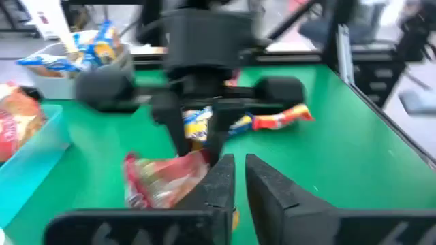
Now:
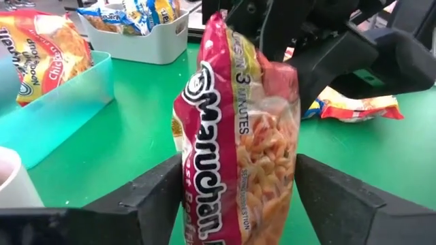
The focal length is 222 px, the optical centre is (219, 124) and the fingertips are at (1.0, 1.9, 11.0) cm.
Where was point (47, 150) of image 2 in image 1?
[17, 207]
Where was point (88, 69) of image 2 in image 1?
[42, 125]
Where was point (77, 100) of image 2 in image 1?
[36, 154]
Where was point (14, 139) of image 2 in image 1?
out of view
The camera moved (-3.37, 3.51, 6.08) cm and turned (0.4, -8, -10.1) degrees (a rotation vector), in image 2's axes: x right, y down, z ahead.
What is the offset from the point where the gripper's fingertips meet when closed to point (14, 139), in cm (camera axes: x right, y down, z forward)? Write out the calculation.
Same point in image 1: out of view, so can't triangulate
Estimated depth: about 20.5 cm
Right of the camera: about -19.3 cm
Down from the camera: about 1.4 cm
From the fingertips = (right, down, depth) - fingertips = (-19.3, 1.4, 20.5) - (1.0, 1.9, 11.0) = (-20.3, -0.5, 9.5) cm
Between the fingers? no
